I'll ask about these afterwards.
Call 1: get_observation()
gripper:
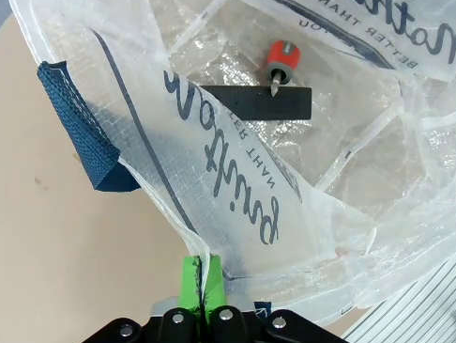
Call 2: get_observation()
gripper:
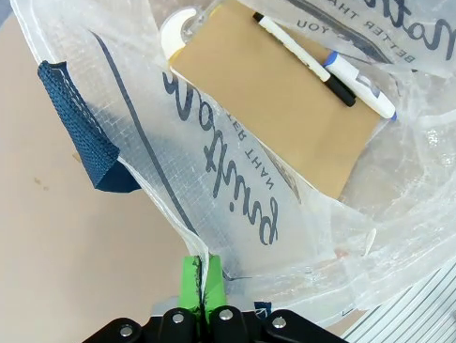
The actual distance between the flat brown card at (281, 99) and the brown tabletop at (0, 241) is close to 388 mm.
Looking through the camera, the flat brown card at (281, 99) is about 182 mm away.
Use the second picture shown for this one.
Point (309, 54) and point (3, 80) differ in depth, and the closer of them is point (309, 54).
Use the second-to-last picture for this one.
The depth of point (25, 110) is 345 mm.
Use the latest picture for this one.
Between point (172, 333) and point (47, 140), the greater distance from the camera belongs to point (47, 140).
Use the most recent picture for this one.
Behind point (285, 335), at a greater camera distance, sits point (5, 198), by 260 mm.
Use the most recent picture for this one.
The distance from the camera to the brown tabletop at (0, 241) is 361 mm.
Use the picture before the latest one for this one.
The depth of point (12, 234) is 362 mm.
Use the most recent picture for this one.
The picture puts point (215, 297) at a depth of 118 mm.
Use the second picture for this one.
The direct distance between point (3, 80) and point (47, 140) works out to 99 mm.
